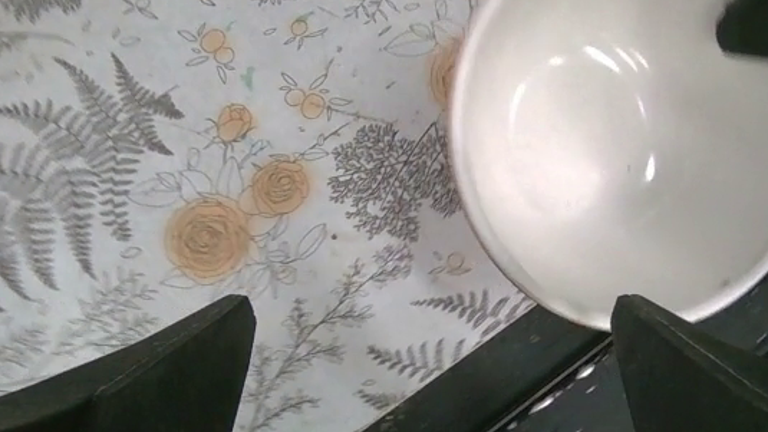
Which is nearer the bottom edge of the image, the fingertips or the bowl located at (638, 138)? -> The fingertips are closer to the bottom edge than the bowl located at (638, 138).
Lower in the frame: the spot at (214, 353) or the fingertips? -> The spot at (214, 353) is lower in the frame.
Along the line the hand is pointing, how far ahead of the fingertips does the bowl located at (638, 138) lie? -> 8.1 centimeters ahead.
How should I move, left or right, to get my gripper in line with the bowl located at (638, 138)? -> My answer: right.
